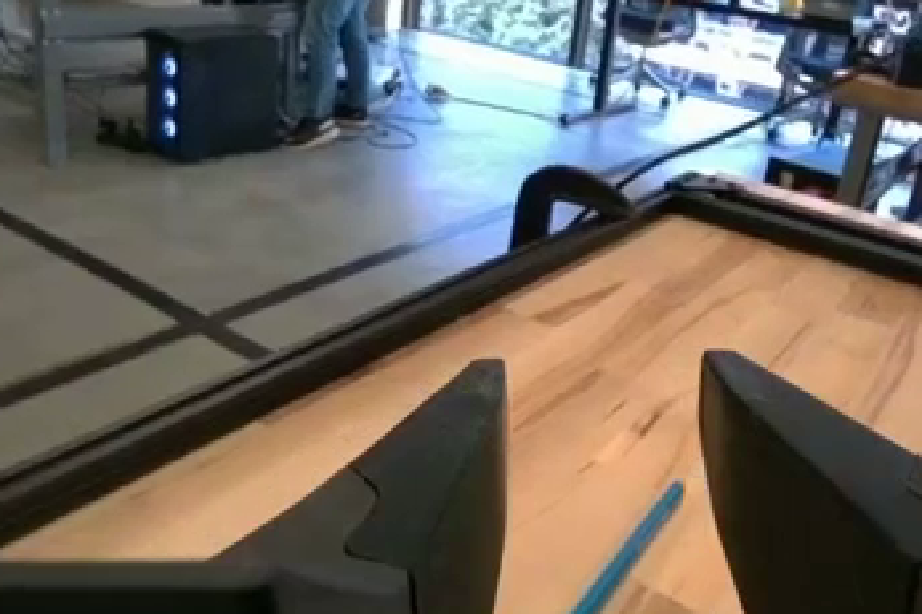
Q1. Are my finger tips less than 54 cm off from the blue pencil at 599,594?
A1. yes

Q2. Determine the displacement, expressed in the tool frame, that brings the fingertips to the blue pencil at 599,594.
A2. 1.9 cm right, then 18.8 cm down, then 17.4 cm forward

